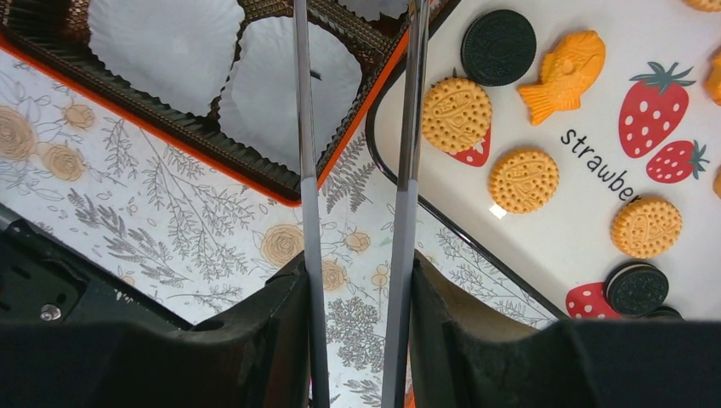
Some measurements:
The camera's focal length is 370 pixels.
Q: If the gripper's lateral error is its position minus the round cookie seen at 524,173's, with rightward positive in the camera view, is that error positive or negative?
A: negative
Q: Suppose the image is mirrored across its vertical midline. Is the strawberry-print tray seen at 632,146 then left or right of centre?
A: left
